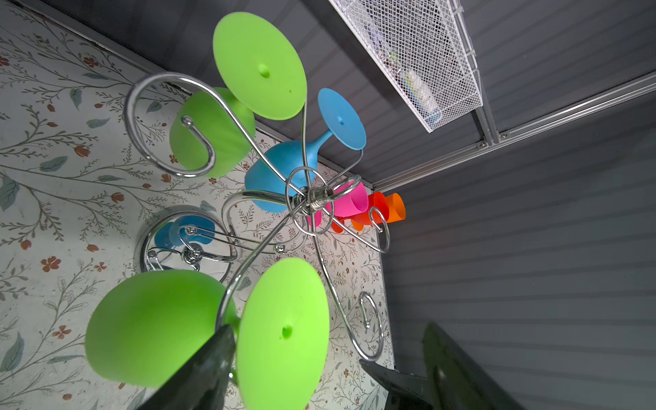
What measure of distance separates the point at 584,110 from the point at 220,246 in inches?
38.78

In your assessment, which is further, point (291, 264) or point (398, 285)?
point (398, 285)

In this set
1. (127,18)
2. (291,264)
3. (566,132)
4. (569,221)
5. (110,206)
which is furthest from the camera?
(566,132)

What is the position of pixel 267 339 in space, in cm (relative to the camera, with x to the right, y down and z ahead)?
(-3.0, 6.2, 11.3)

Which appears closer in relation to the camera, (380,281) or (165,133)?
(165,133)

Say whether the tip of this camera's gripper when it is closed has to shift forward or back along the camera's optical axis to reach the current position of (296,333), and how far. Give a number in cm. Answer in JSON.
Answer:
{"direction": "forward", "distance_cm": 3.8}

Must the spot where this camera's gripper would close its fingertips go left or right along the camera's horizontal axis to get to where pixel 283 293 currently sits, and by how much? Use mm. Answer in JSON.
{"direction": "left", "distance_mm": 24}

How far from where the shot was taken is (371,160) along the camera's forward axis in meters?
0.86

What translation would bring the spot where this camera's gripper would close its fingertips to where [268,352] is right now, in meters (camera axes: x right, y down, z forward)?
(-0.029, 0.016, 0.018)

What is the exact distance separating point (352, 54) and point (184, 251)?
1.552ft

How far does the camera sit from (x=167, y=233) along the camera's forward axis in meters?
0.37

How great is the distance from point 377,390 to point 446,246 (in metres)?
0.48

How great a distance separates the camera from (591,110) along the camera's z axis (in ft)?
2.06

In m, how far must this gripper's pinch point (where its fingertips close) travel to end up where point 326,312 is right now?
0.06

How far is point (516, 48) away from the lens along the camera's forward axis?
47.9 cm

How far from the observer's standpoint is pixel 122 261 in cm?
33.7

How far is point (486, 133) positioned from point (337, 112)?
0.66 metres

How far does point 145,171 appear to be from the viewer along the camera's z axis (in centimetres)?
38.7

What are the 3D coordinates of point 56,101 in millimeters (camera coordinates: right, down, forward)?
(-389, -139, 328)

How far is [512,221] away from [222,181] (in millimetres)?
818

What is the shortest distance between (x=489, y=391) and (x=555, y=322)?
0.80m

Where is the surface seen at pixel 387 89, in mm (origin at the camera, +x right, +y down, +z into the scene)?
(146, -264, 563)

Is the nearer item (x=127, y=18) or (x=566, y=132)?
(x=127, y=18)

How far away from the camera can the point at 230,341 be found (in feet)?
0.30

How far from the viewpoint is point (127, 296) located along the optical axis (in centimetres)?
16.0

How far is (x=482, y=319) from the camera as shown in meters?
0.70

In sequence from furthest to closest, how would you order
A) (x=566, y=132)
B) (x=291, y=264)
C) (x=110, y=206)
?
1. (x=566, y=132)
2. (x=110, y=206)
3. (x=291, y=264)
